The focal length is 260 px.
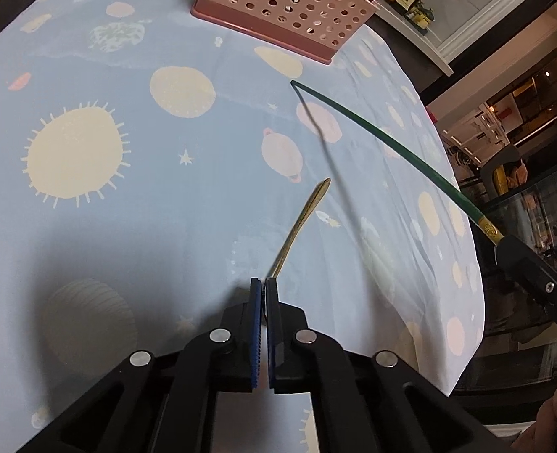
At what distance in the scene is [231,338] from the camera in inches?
3.06

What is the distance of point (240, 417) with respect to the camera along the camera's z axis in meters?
0.108

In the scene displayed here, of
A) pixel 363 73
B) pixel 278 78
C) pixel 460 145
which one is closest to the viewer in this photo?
pixel 278 78

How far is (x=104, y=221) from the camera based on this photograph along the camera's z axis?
0.108 meters

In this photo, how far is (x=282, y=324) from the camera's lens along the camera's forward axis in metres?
0.090

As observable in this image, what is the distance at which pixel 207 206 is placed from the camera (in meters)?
0.140

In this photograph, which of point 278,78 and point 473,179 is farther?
point 473,179

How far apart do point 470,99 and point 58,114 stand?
105.61 inches

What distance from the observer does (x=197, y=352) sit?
0.229ft

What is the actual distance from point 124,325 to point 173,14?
272mm

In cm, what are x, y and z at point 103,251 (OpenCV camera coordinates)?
(-8.4, 1.3, 10.4)

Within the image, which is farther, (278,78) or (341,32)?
(341,32)

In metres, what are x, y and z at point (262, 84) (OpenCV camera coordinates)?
(-0.012, -0.121, 0.197)

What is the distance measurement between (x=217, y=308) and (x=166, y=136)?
0.343 feet

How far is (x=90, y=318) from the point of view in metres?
0.091

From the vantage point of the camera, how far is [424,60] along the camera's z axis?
30.89 inches

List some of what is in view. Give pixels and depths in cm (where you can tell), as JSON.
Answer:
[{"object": "gold spoon", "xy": [302, 222], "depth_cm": 16.9}, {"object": "chopstick", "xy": [381, 135]}]

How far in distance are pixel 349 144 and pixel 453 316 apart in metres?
0.229
